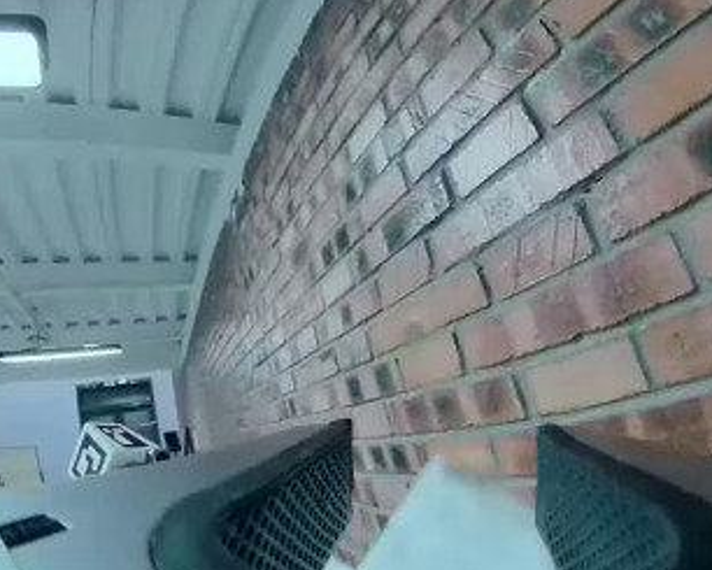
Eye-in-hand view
Am I right that the spot at pixel (452, 91) is closer to the camera than the spot at pixel (354, 298), or not?
[A] Yes [B] No
[A]

Need the closer of the spot at pixel (585, 38) and the spot at pixel (119, 289) to the camera.
[A] the spot at pixel (119, 289) [B] the spot at pixel (585, 38)
[B]

Which has the larger depth value, the spot at pixel (689, 115) or the spot at pixel (527, 91)?
[A] the spot at pixel (527, 91) [B] the spot at pixel (689, 115)
[A]

Compute the norm of the vector from the spot at pixel (354, 298) to the spot at pixel (585, 38).
[A] 33.8 inches [B] 18.6 inches
[B]

Report the point-to-point distance between the spot at pixel (527, 91) and the spot at pixel (452, 91).
[A] 4.2 inches [B] 9.1 inches [C] 2.0 inches
[A]

For the log: distance between the spot at pixel (689, 115) and the spot at pixel (489, 254)?
[A] 1.6 inches [B] 2.8 inches [C] 4.9 inches [D] 8.7 inches
[D]

